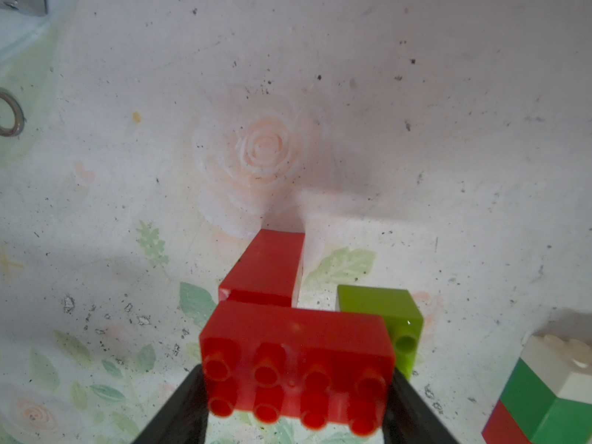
(1) From where the camera is, is the spot at (113, 323) the more distant one compared to the studded red brick near (295, 361)? Yes or no?
Solution: yes
(2) Based on this photo, what's the distance between the studded red brick near (295, 361) and the spot at (200, 423)? A rough figure will do.
Solution: In the real scene, the studded red brick near (295, 361) and the spot at (200, 423) are separated by 4 cm, point to point.
(3) How far apart, point to point, are the spot at (540, 118) and the spot at (231, 97)? A rough figure will do.
Solution: Straight-line distance, the spot at (540, 118) to the spot at (231, 97): 18 cm.
(4) Do you think the spot at (37, 157) or the spot at (231, 97) is closer to the camera?
Solution: Measured from the camera, the closer of the spot at (37, 157) and the spot at (231, 97) is the spot at (231, 97).
(5) What's the distance from my viewpoint to the spot at (515, 163)? A rough figure will do.
Solution: The spot at (515, 163) appears at a camera distance of 15 cm.
